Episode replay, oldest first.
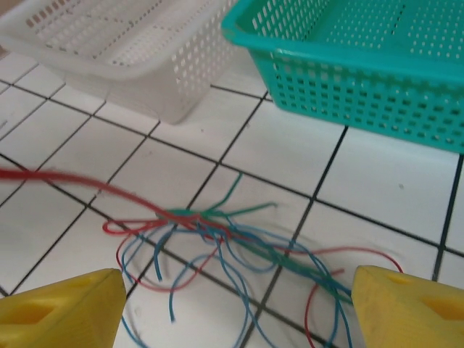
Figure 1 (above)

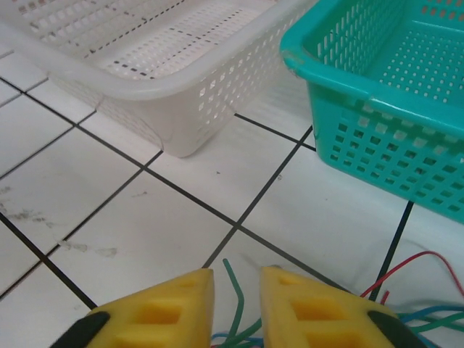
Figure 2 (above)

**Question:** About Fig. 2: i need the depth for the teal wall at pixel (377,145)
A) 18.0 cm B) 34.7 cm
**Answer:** A

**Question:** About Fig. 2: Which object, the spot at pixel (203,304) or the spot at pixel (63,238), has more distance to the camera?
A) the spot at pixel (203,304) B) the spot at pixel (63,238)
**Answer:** B

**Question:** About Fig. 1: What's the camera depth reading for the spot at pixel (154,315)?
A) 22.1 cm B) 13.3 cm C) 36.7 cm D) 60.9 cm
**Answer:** A

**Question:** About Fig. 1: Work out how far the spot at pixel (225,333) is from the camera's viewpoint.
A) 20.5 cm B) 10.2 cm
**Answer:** A

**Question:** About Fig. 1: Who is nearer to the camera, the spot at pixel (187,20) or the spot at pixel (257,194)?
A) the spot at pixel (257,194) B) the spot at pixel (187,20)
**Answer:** A

